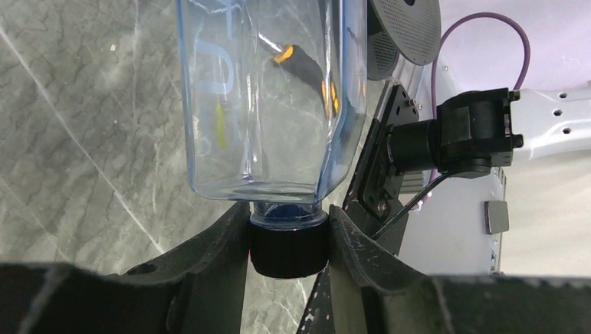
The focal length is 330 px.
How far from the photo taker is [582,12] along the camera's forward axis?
47.9cm

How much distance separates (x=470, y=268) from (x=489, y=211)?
0.564 feet

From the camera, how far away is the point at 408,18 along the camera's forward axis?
38.4cm

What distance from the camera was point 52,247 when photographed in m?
0.183

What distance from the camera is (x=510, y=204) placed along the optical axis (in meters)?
1.182

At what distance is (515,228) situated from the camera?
129.1 centimetres

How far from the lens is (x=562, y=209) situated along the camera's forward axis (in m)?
1.111

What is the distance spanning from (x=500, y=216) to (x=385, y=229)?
1.723ft

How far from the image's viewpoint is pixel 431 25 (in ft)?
1.408

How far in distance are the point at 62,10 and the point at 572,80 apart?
2.408ft

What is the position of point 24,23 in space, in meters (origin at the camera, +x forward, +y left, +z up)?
(0.186, 0.149, 0.079)

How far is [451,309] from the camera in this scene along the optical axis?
32 millimetres

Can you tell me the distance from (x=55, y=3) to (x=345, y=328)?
0.771ft

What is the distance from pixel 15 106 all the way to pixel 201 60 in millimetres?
126

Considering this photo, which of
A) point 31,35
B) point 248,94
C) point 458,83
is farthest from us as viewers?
point 458,83

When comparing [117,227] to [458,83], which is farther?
[458,83]

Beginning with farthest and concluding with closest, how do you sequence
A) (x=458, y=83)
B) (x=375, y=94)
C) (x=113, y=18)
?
(x=458, y=83), (x=375, y=94), (x=113, y=18)

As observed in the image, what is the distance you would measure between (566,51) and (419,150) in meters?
0.374

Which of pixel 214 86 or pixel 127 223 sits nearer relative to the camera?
pixel 214 86

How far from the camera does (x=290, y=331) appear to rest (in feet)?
0.963

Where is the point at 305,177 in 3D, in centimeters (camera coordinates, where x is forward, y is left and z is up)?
(12.7, -0.4, -0.4)

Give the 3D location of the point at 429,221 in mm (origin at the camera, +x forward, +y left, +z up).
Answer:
(510, -211, -85)

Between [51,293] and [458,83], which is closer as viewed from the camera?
[51,293]
